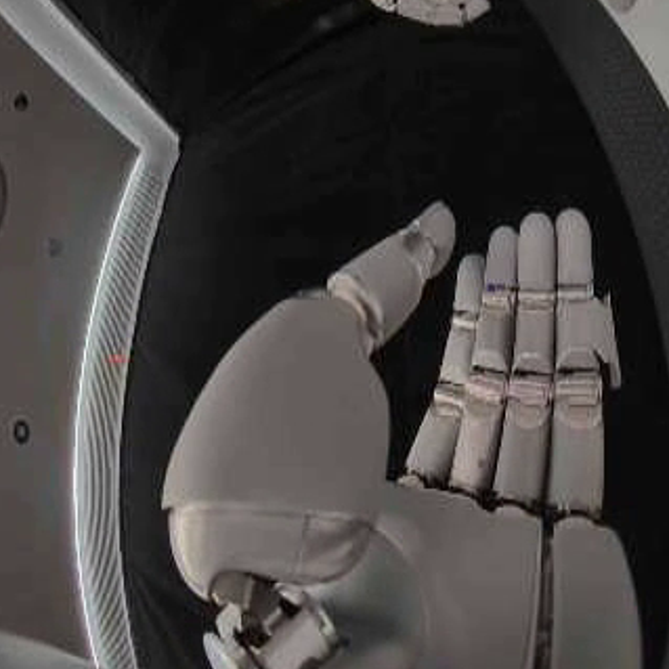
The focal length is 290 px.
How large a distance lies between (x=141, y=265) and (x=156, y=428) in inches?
28.14

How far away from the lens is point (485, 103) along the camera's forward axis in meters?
0.616

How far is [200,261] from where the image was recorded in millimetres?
1081

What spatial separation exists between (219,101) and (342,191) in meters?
1.120

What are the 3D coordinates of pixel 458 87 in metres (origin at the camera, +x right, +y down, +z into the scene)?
(0.348, -0.604, 0.676)

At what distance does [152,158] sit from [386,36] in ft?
4.382

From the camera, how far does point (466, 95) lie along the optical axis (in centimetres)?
65.4

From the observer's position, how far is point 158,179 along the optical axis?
1.402 meters

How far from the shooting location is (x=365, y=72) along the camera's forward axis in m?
0.893

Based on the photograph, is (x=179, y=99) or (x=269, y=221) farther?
(x=179, y=99)

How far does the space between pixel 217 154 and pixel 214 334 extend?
813 millimetres

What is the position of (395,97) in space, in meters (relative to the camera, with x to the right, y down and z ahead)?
(0.174, -0.618, 0.788)

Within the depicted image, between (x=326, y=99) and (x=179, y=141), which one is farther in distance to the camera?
(x=179, y=141)

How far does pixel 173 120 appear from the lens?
1.404 meters

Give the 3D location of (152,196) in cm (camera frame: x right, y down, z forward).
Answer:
(-103.9, -59.1, 137.4)

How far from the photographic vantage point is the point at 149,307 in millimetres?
1217

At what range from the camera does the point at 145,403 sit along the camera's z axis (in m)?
1.047

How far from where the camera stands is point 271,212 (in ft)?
3.055

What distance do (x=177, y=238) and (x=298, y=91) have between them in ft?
2.518

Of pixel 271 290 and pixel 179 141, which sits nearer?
pixel 271 290

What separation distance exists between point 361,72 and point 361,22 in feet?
0.991
